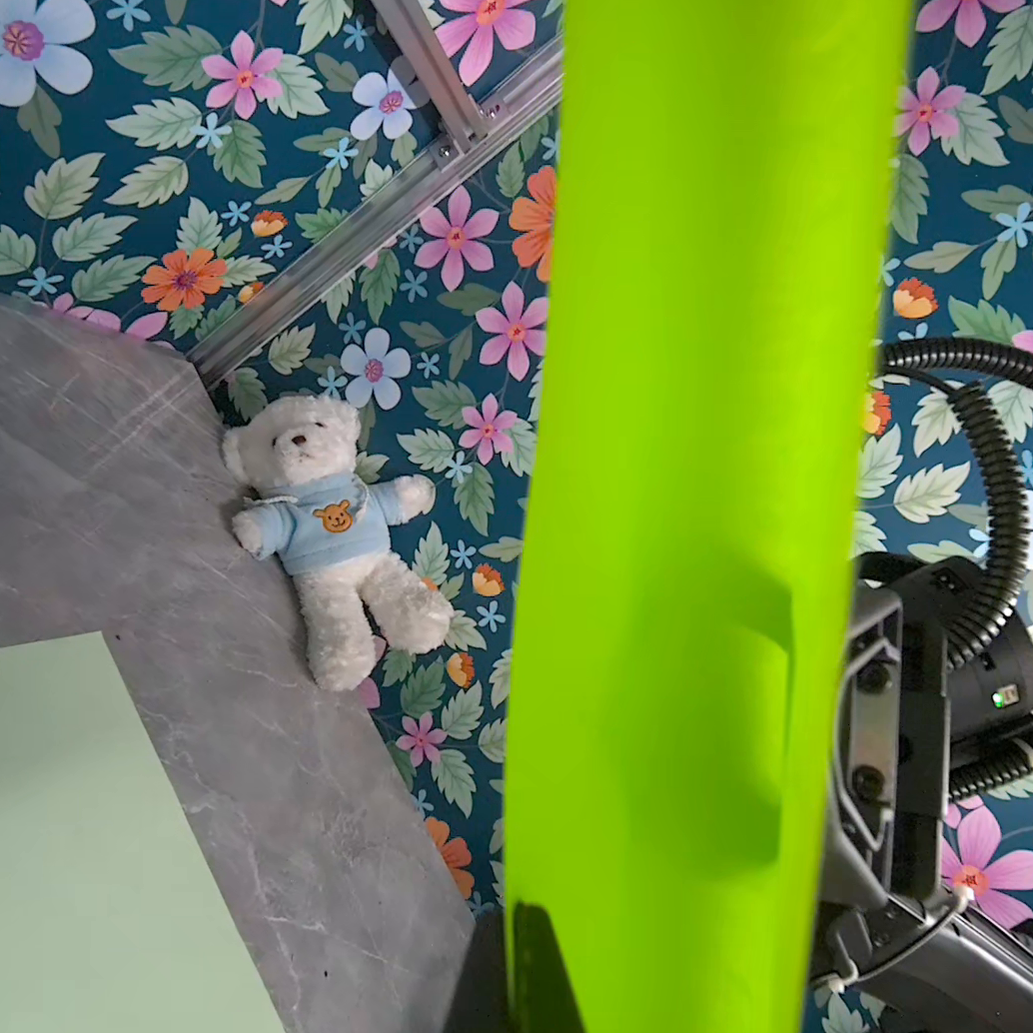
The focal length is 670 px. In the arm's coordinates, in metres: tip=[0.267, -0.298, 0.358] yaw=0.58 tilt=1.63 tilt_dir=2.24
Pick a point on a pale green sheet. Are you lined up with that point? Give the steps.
Pale green sheet: pixel (11, 953)
Going straight down, the gripper lands at: (523, 939)
Error right in the picture ≈ 0.030 m, after correcting for the viewing angle (in raw pixels, the point is left of the landing spot)
Error up in the picture ≈ 0.188 m, after correcting for the viewing angle (in raw pixels, the point is below the landing spot)
Picture right, in the arm's axes = (cos(yaw), sin(yaw)) = (cos(0.58), sin(0.58)) = (0.836, 0.548)
Picture up, in the arm's axes = (-sin(yaw), cos(yaw)) = (-0.548, 0.836)
Move = error right × picture right + error up × picture up = 0.030 × (0.836, 0.548) + 0.188 × (-0.548, 0.836) = (-0.078, 0.174) m
Target = tip + move = (0.267, -0.298) + (-0.078, 0.174) = (0.189, -0.124) m
Length of the move = √((-0.078)² + 0.174²) = 0.191 m
Lined up (within 0.02 m)? 0.191 ≥ 0.02, so no
